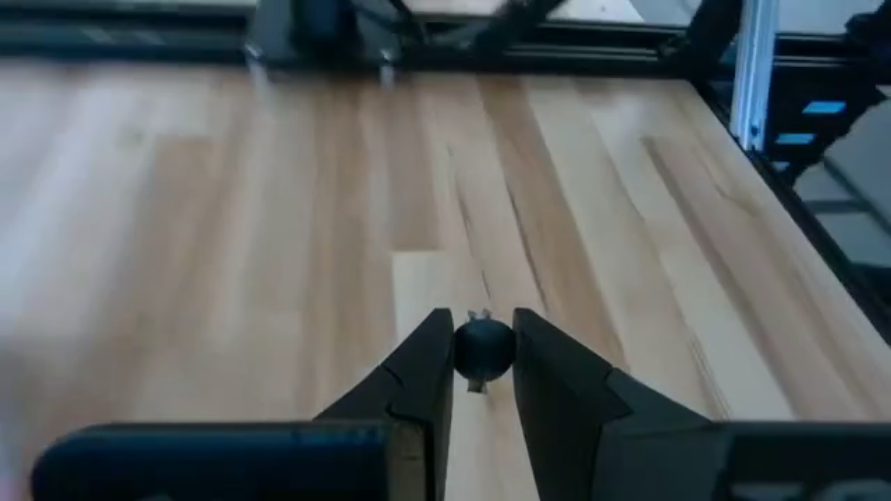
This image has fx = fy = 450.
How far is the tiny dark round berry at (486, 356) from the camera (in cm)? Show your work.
Real size ≈ 1.4 cm
Edge pixels: (458, 328), (503, 372)
Size in pixels = √((503 − 458)² + (372 − 328)²) = 63 px
Depth = focal length × real size ÷ size in pixels = 450 × 1.4 ÷ 63 = 10.0 cm
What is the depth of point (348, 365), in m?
0.238
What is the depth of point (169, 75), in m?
0.359
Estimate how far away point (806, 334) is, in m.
0.286
